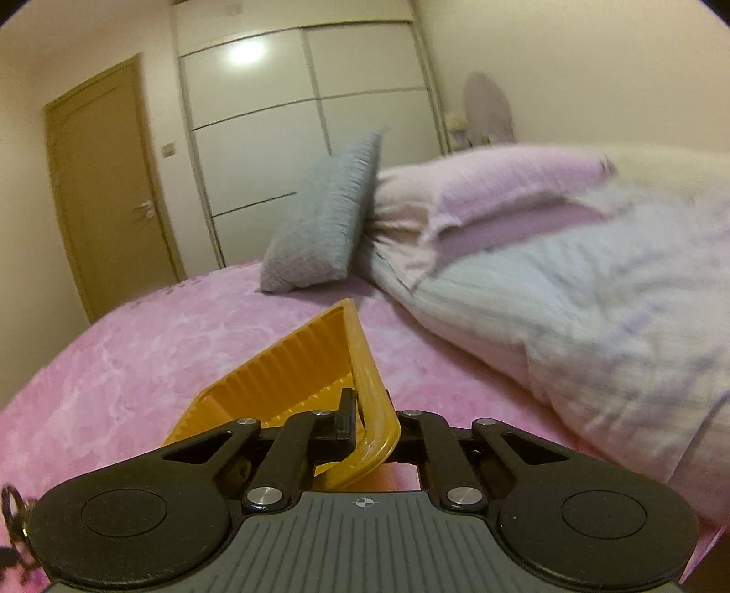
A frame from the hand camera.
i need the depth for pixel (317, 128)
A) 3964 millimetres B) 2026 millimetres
B) 2026 millimetres

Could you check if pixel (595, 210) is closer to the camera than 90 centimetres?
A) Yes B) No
A) Yes

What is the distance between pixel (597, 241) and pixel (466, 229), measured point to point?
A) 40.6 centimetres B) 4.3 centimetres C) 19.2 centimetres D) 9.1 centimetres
C) 19.2 centimetres

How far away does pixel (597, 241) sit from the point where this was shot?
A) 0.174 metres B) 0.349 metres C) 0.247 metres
B) 0.349 metres

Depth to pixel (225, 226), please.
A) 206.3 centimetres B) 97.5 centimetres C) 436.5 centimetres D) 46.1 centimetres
A) 206.3 centimetres

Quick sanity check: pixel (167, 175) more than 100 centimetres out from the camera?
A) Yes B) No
A) Yes

